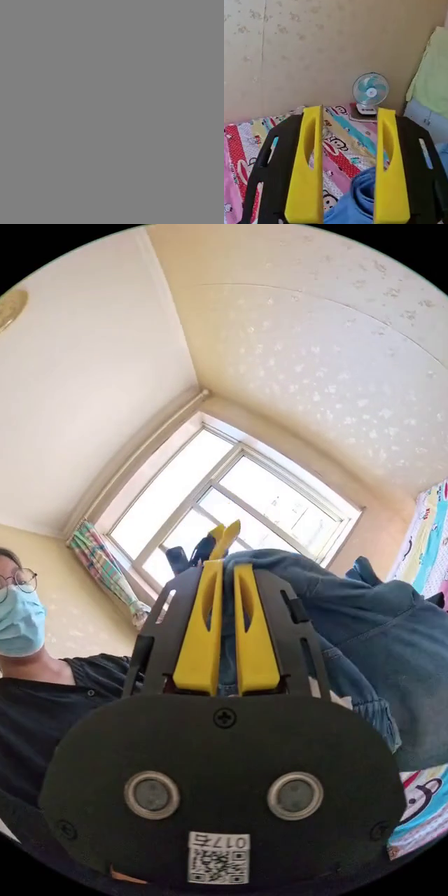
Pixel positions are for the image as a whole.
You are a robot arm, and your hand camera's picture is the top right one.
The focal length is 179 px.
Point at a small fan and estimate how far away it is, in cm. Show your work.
Pixel: (370, 92)
Edge pixels: (353, 84), (382, 101)
Span in the image = sqrt((382 - 353)^2 + (101 - 84)^2) = 34 px
Physical span: about 33.3 cm
Depth = focal length * physical span / span in the image = 179 * 33.3 / 34 = 175.3 cm
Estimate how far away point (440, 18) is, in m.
2.340
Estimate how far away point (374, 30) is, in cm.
176.0
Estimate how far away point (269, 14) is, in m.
1.107
